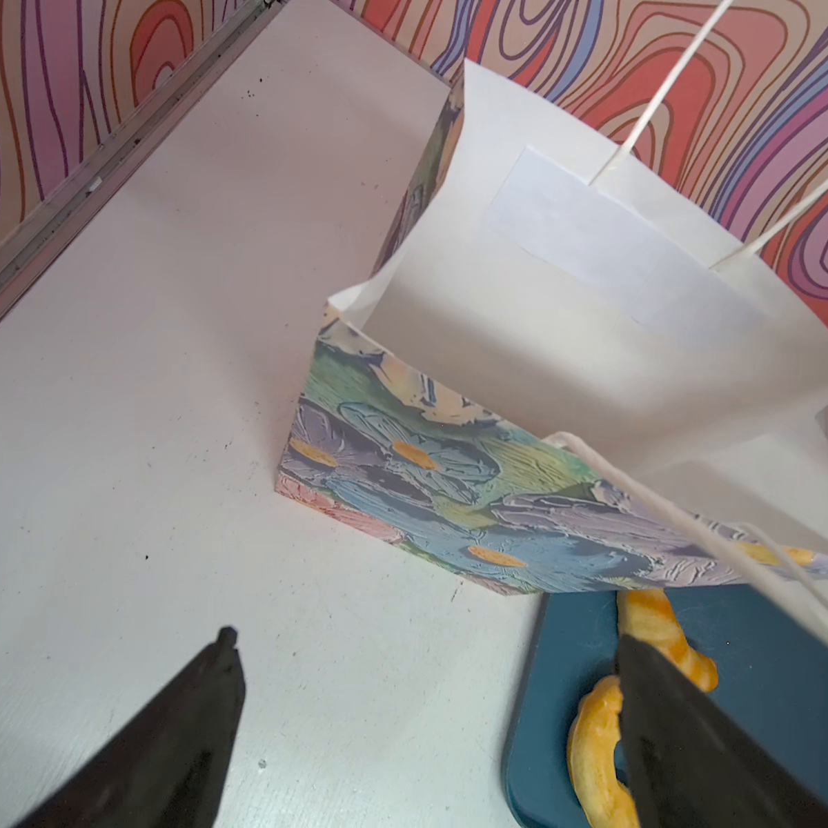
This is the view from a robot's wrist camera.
the paper bag at pixel (543, 308) target offset from the fingertips ... Right by 6.1 cm, up by 2.4 cm, forward by 17.0 cm
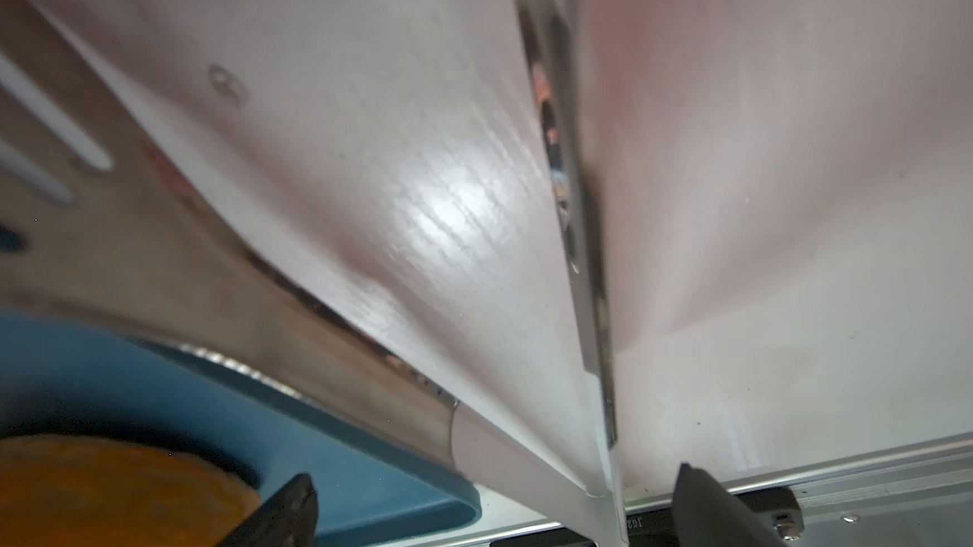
the blue tray at pixel (64, 380) target offset from the fingertips ... Left by 13.5 cm, up by 1.0 cm, forward by 2.8 cm
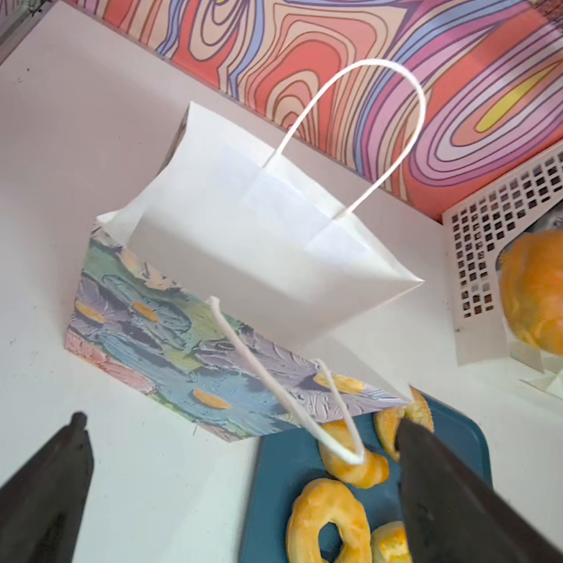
the large doughnut at pixel (325, 504) target offset from the fingertips ... Right by 9.4 cm, down by 34.4 cm, forward by 18.1 cm
